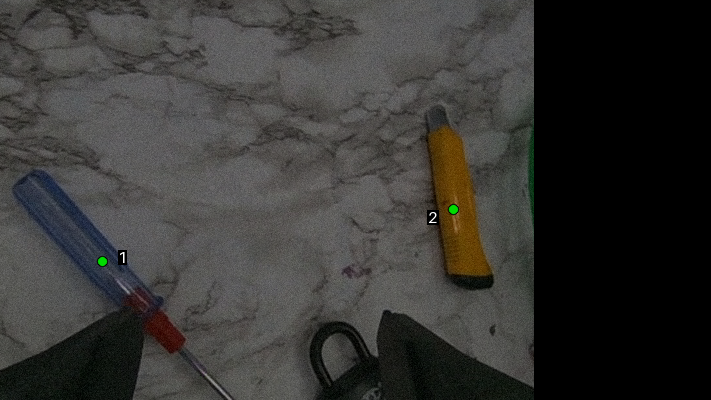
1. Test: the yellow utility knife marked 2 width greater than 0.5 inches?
yes
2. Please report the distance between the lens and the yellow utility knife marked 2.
The depth is 14.9 inches.
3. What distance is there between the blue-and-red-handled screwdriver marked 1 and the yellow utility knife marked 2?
It's about 9.9 inches.
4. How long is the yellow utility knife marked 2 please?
close to 5.5 inches
